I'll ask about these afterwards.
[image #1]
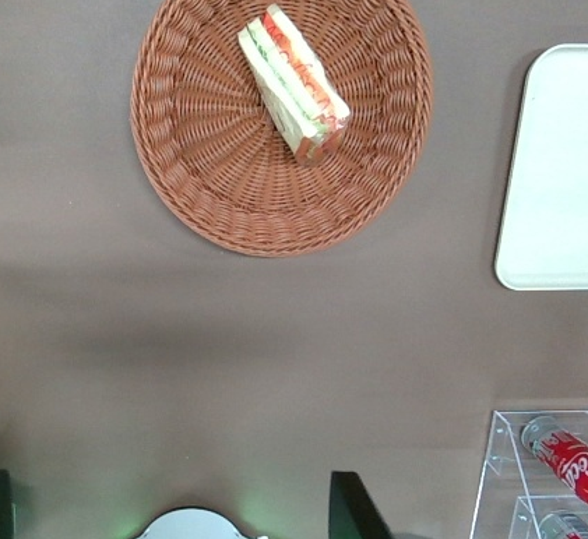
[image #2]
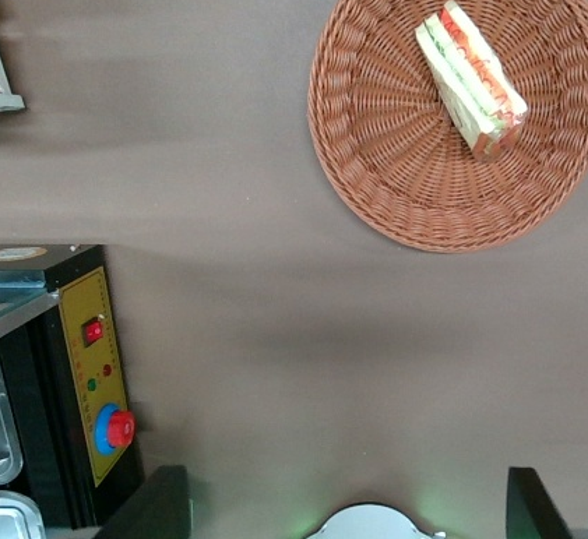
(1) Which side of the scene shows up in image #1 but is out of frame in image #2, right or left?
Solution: right
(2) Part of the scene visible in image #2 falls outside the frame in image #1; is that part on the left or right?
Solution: left
